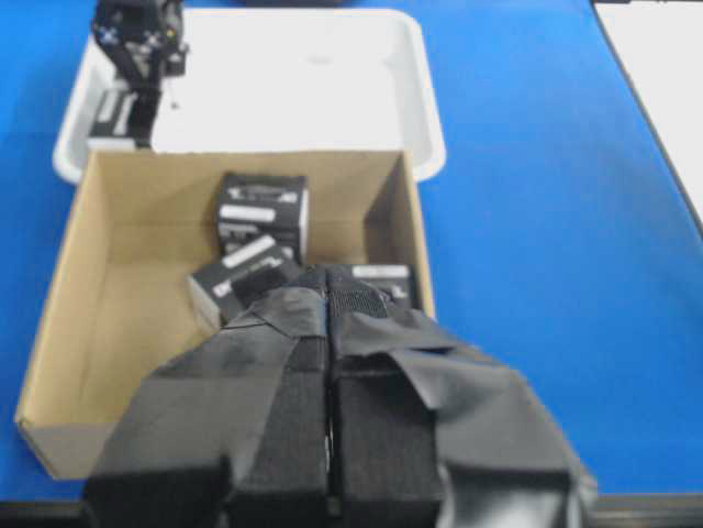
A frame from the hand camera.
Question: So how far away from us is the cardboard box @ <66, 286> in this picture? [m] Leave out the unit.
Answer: 0.415

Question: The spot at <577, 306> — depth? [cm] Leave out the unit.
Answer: 49.9

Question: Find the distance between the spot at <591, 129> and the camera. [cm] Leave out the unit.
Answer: 62.9

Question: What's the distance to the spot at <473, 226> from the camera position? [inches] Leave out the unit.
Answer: 21.5

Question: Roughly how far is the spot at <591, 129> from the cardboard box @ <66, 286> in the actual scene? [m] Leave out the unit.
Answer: 0.464

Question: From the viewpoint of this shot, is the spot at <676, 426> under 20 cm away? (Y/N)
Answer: N

